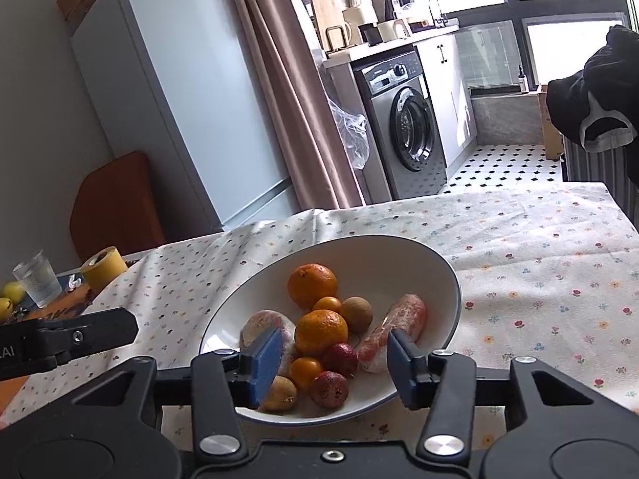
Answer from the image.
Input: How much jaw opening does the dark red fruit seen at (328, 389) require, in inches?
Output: 1.0 in
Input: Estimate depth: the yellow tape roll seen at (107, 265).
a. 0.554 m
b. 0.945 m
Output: a. 0.554 m
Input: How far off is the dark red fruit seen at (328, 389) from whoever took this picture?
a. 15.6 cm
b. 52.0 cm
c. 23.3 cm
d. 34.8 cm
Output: c. 23.3 cm
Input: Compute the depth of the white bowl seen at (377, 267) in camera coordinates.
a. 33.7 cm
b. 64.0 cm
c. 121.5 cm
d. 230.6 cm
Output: a. 33.7 cm
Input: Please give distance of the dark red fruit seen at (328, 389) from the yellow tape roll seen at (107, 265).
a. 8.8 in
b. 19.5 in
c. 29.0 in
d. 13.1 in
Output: b. 19.5 in
